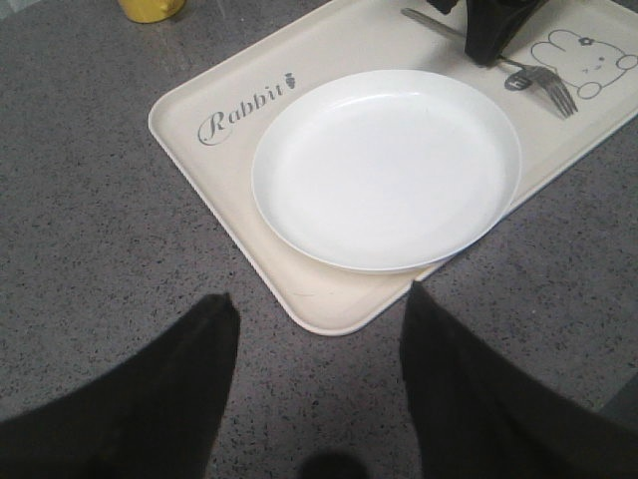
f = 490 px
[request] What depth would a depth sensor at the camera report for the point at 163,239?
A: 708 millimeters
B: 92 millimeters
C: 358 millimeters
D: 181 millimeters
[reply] C: 358 millimeters
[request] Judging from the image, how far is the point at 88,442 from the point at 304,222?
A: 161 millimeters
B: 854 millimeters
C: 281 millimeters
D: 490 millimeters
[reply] C: 281 millimeters
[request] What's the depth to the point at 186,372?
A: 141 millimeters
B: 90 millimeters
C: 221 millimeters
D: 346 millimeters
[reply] B: 90 millimeters
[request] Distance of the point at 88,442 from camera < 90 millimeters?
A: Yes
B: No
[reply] A: Yes
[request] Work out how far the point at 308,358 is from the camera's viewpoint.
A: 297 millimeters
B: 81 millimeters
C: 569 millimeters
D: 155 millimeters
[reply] A: 297 millimeters
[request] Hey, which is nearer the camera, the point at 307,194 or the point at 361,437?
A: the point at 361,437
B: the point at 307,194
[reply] A: the point at 361,437
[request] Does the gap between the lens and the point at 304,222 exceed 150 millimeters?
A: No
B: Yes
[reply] B: Yes
